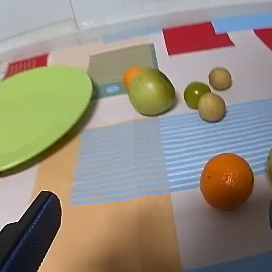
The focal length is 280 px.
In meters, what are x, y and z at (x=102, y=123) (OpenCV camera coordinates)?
(-0.037, -0.014, 0.312)

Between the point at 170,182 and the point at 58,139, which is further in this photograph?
the point at 58,139

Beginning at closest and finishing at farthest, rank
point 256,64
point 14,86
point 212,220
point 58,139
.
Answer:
point 212,220
point 58,139
point 256,64
point 14,86

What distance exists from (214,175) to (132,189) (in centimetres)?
7.6

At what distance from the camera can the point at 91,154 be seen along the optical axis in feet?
0.905

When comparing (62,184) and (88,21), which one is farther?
(88,21)

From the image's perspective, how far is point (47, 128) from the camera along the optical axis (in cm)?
31.2

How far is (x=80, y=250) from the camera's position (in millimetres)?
198

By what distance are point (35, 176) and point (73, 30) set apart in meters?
0.303

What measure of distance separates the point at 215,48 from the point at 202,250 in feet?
1.035

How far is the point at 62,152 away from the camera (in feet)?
0.936

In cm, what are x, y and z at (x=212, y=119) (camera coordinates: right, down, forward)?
(7.5, -1.6, 26.8)

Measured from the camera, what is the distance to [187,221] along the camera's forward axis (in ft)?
0.653

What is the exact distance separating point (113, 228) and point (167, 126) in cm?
12.3

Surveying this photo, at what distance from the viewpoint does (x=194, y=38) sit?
427 mm

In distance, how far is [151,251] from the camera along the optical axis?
187 millimetres

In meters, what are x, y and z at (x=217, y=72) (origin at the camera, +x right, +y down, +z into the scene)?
(0.092, -0.072, 0.304)

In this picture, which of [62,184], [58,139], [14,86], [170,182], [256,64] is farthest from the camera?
[14,86]

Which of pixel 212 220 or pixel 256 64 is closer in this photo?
pixel 212 220

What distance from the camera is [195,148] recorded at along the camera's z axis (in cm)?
25.4

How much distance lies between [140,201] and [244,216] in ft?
0.270

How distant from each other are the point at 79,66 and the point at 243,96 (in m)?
0.264

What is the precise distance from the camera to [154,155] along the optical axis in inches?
10.16
